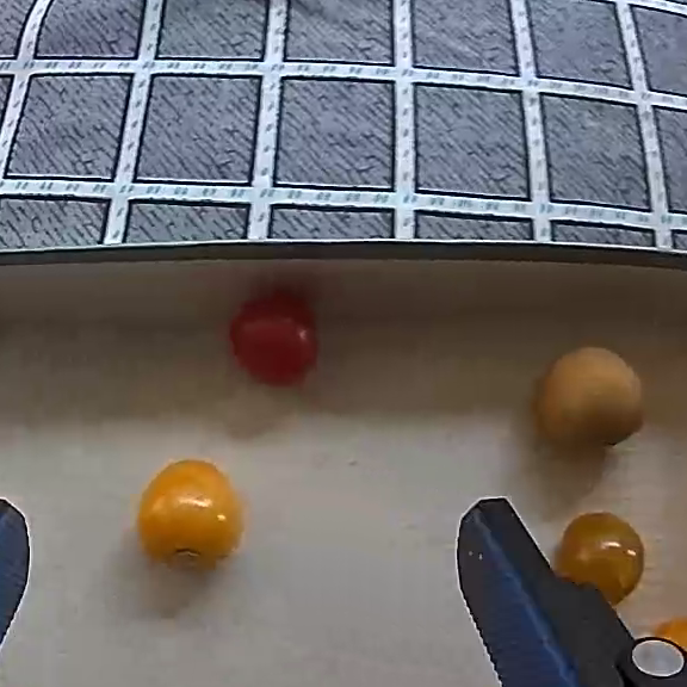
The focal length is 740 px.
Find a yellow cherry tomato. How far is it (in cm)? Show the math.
Pixel: (189, 512)
Edge pixels: (183, 564), (198, 459)
Span in pixels = sqrt((198 - 183)**2 + (564 - 459)**2) = 106 px
True span ~ 2.4 cm
Distance = focal length * true span / span in pixels = 740 * 2.4 / 106 = 16.8 cm
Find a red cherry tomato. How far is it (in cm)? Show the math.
Pixel: (273, 333)
Edge pixels: (269, 287), (277, 387)
Span in pixels = sqrt((277 - 269)**2 + (387 - 287)**2) = 100 px
True span ~ 2.4 cm
Distance = focal length * true span / span in pixels = 740 * 2.4 / 100 = 17.8 cm
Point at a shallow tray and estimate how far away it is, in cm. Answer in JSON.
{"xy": [354, 266], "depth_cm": 16.4}
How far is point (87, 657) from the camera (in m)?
0.164
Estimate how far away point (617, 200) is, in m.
0.193
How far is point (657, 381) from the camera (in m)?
0.175
